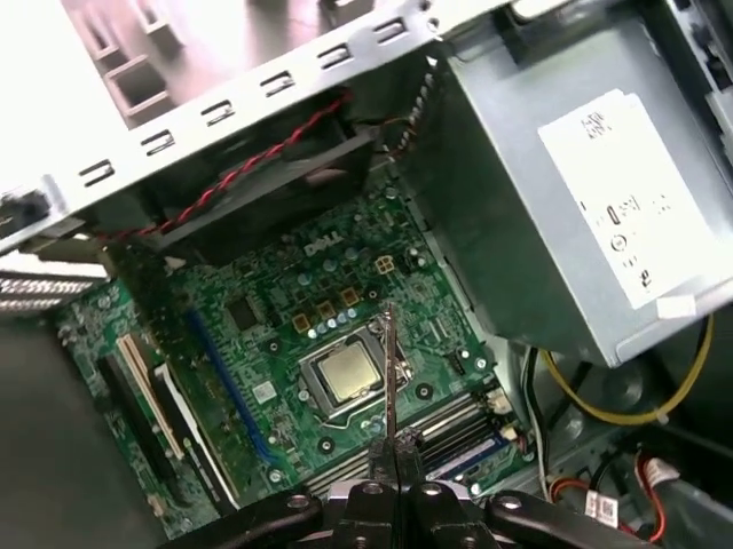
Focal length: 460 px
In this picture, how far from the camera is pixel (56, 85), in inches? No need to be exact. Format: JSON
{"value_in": 12}
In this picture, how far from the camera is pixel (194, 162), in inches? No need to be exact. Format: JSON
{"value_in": 6}
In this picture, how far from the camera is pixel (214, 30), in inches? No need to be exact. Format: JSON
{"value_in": 12}
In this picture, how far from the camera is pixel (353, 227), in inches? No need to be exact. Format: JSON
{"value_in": 12}
